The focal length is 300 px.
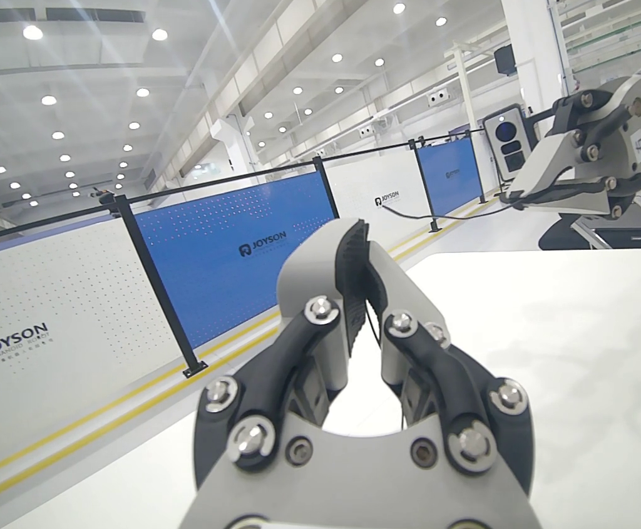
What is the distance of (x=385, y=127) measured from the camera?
5.988 m

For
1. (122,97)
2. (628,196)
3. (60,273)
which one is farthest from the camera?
(122,97)

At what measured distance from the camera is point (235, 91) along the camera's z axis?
5.657 metres

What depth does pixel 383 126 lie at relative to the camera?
19.689 ft

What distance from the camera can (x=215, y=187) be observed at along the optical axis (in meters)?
2.375

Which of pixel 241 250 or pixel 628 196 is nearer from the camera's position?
pixel 628 196

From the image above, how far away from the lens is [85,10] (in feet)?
12.286

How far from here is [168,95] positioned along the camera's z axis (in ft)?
17.725

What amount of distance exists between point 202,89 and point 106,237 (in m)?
4.880

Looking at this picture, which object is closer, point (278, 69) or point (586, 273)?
point (586, 273)

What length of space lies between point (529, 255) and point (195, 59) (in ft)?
20.033

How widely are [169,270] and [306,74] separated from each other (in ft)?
17.163

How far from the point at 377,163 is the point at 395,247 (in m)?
0.933

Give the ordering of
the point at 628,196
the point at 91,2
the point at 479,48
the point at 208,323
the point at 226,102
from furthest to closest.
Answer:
the point at 226,102, the point at 479,48, the point at 91,2, the point at 208,323, the point at 628,196

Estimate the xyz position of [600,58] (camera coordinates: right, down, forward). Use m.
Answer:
(4.472, -3.316, 3.805)

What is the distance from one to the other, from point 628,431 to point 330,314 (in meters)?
0.303

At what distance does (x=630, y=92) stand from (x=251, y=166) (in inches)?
261.49

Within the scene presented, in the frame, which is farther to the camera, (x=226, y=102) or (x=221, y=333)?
(x=226, y=102)

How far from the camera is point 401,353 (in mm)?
84

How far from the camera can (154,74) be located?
4928 millimetres

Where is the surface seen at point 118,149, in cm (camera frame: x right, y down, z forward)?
(-403.8, -230.2, 618.7)

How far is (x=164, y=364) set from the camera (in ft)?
6.745

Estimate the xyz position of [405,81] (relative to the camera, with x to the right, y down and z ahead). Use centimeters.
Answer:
(162.7, -357.9, 540.4)
